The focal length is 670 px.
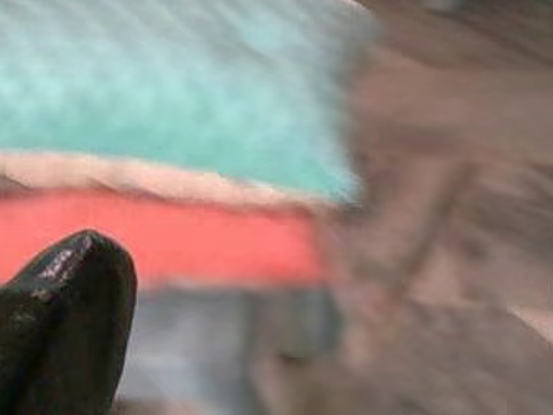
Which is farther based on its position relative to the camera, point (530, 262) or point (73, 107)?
point (530, 262)

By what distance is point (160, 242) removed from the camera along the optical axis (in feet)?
1.383

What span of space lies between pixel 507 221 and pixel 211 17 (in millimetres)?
665

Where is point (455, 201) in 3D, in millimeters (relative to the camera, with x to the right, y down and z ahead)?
(275, -8, 1020)

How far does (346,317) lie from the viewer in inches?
34.49

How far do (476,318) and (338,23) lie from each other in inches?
20.26

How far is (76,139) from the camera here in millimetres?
393

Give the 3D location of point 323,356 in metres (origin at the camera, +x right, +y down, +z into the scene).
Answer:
(0.059, 0.186, 0.829)

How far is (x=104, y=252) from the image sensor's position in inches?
3.60

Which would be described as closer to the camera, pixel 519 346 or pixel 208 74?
pixel 208 74

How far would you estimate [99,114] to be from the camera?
39.2 cm

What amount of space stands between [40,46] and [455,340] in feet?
1.980

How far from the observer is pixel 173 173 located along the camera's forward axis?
386 mm

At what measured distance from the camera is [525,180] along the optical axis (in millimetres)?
1034

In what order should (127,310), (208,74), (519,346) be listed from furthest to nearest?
(519,346) → (208,74) → (127,310)

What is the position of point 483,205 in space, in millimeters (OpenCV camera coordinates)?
(313, -3, 1002)

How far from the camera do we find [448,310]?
859 millimetres

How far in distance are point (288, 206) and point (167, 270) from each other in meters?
0.096

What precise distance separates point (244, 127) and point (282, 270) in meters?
0.093

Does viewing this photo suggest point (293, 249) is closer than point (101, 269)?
No

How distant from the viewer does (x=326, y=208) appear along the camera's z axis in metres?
0.385

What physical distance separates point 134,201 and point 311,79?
132 mm

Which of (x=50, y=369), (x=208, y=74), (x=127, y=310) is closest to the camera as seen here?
(x=50, y=369)
